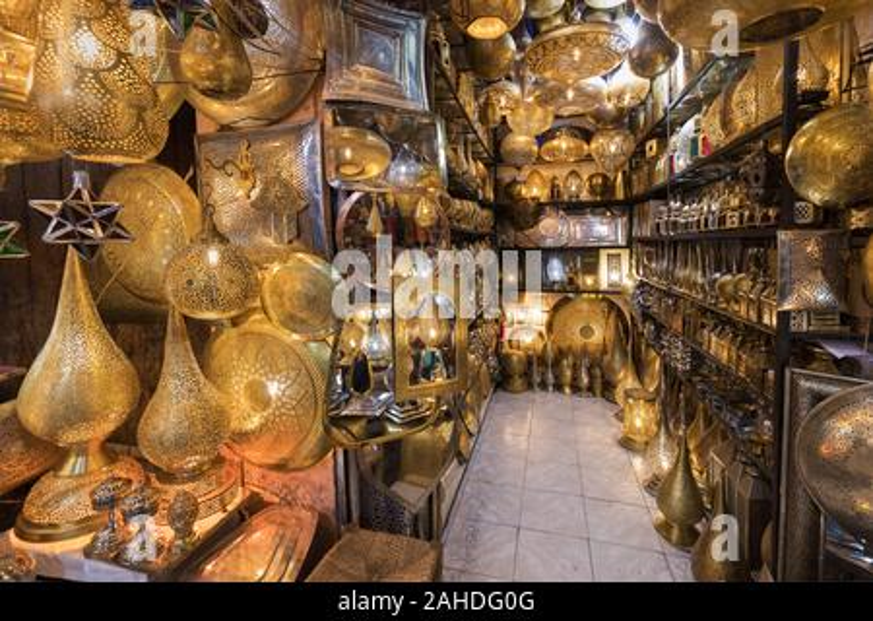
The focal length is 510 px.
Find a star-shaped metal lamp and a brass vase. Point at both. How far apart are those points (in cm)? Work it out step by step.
Star-shaped metal lamp: at (82, 220), depth ≈ 97.9 cm
Brass vase: at (74, 412), depth ≈ 101.5 cm
Gap in the image plane ≈ 38.1 cm
Depth gap = 101.5 − 97.9 = 3.6 cm
Straight-line distance = √(gap in the image plane² + depth gap²) = √(38.1² + 3.6²) = 38.3 cm
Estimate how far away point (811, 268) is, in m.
1.382
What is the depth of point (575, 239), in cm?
423.1
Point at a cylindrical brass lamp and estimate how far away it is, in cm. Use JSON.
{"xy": [639, 420], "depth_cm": 305.2}
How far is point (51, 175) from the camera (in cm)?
134.1
